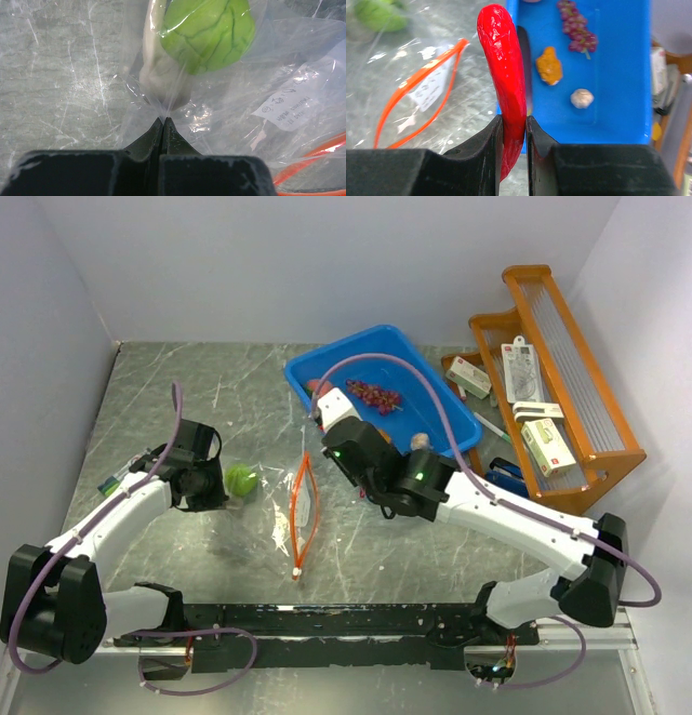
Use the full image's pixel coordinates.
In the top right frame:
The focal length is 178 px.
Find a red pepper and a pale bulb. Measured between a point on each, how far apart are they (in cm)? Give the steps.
Red pepper: pixel (503, 61), depth ≈ 11.6 cm
Pale bulb: pixel (581, 98), depth ≈ 39.3 cm
Gap in the image plane ≈ 14.8 cm
Depth gap = 39.3 − 11.6 = 27.7 cm
Distance = √(gap in the image plane² + depth gap²) = √(14.8² + 27.7²) = 31.4 cm
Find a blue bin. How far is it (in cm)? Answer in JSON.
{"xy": [623, 82], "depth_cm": 38.9}
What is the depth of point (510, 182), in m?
0.371
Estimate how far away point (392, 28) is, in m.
0.299
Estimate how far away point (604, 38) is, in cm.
44.6
